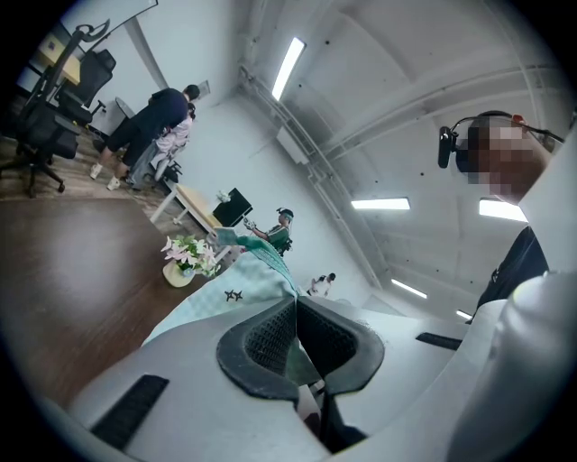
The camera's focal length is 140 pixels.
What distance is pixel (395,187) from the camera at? 8.0 ft
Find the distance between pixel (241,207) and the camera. 6.0 ft
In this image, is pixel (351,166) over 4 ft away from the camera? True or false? true
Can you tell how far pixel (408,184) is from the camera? 7.0 ft
